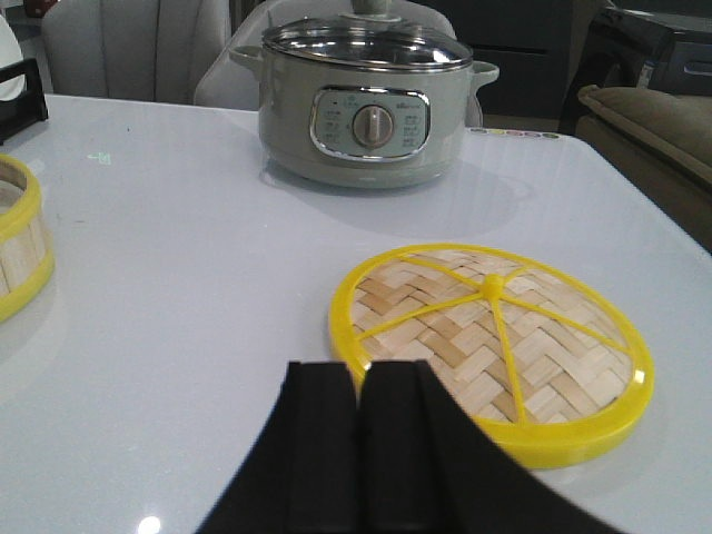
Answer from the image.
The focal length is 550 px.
Does the spot at (x=165, y=477) or the spot at (x=391, y=496) sit farther from the camera?
=> The spot at (x=165, y=477)
Compare the depth of the spot at (x=512, y=260) and the spot at (x=188, y=448); which is closer to the camera?
=> The spot at (x=188, y=448)
Can you tell me which is farther away, the spot at (x=583, y=465) or the spot at (x=561, y=151)?
=> The spot at (x=561, y=151)
The spot at (x=620, y=482) is how far from the camera? Roughly is fine.
=> 30 cm
Work out how far the spot at (x=561, y=151) is from the spot at (x=583, y=465). Roughly is fine.
=> 59 cm
What's the straight distance from the spot at (x=512, y=260) over to the spot at (x=620, y=482)? Roughly is fine.
=> 20 cm
